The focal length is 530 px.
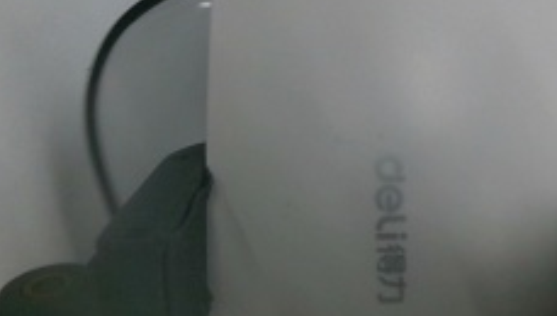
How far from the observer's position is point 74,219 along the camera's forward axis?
5.74 inches

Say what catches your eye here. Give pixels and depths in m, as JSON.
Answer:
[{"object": "white eraser", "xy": [400, 156], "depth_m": 0.076}]

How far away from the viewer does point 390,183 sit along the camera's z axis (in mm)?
76

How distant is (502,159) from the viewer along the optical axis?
0.074 meters

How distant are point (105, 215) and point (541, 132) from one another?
116 millimetres

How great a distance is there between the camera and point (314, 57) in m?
0.079

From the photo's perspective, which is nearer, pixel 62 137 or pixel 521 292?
pixel 521 292

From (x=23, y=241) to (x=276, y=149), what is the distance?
8.9 centimetres

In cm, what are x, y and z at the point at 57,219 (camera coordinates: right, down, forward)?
(-5.7, 1.6, 14.4)

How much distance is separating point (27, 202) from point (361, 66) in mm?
102

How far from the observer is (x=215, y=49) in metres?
0.082

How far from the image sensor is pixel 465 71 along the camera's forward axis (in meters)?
0.076

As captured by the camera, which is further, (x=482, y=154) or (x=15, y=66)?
(x=15, y=66)

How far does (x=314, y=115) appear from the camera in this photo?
0.079 metres

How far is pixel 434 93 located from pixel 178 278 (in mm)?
44

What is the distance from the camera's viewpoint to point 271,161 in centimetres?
7.9

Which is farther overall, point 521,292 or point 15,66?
point 15,66

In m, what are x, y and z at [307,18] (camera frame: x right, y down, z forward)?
(0.005, -0.021, 0.080)
